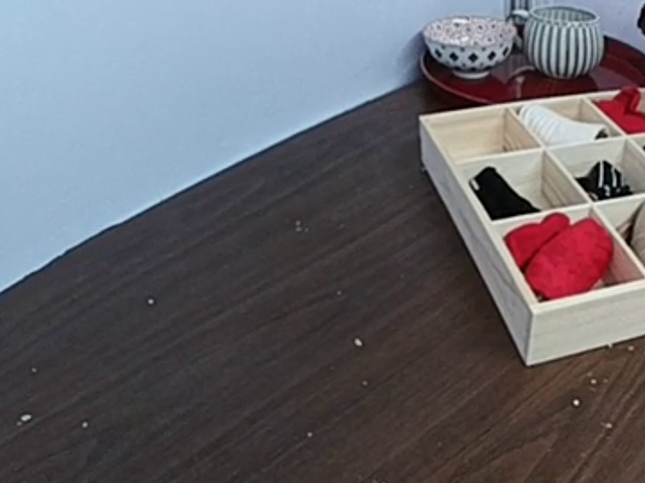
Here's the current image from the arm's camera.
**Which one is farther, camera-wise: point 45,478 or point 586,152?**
Point 586,152.

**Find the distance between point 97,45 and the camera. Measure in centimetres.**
51.0 cm.

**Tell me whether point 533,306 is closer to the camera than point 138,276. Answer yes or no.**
Yes.

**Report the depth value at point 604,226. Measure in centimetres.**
39.3 cm.

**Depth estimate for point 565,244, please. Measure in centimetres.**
38.3 cm.

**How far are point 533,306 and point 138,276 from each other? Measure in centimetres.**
33.0 cm.

